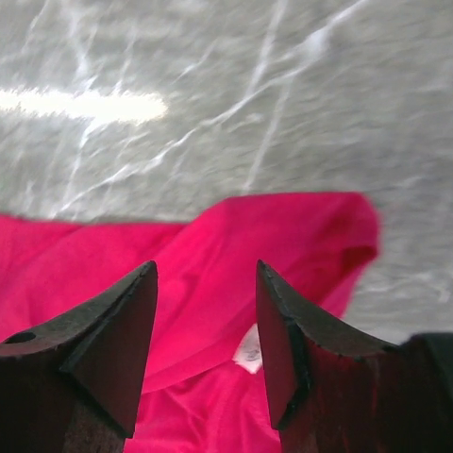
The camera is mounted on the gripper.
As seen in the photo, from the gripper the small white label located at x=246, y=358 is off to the right.
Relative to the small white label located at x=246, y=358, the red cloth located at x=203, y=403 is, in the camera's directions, 2.8 centimeters left, 3.6 centimeters down and 1.6 centimeters forward.
